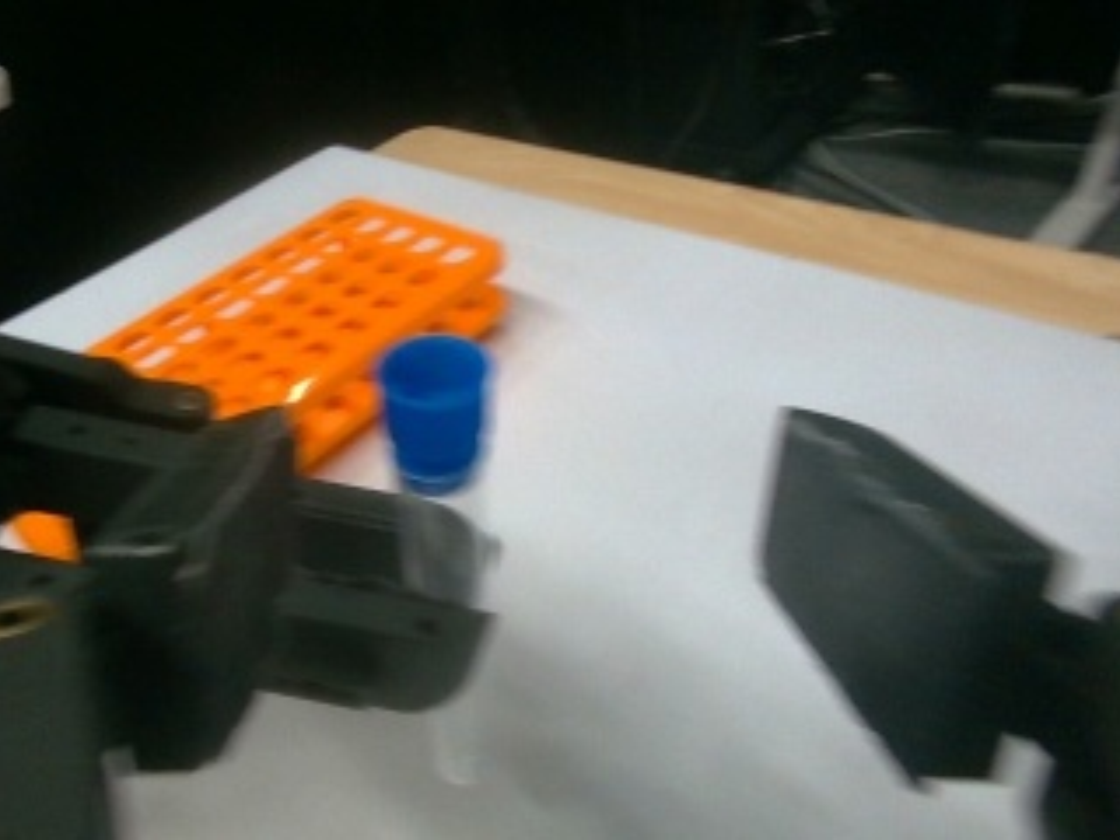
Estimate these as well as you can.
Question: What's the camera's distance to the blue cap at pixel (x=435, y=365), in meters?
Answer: approximately 0.105 m

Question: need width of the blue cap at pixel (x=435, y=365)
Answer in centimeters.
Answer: approximately 1.3 cm

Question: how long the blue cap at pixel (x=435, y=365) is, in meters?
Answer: approximately 0.021 m

